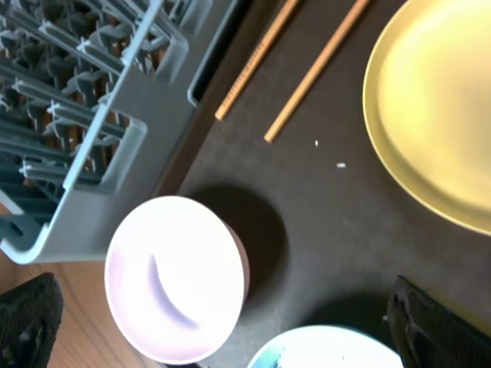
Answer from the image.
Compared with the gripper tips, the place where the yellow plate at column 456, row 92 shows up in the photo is higher.
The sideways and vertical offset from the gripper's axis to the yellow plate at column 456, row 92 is 0.16 metres right and 0.03 metres up.
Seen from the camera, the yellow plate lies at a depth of 0.22 metres.
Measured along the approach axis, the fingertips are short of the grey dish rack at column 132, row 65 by 0.16 metres.
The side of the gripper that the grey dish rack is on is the left.
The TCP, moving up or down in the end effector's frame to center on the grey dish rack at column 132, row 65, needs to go 0.05 metres up.
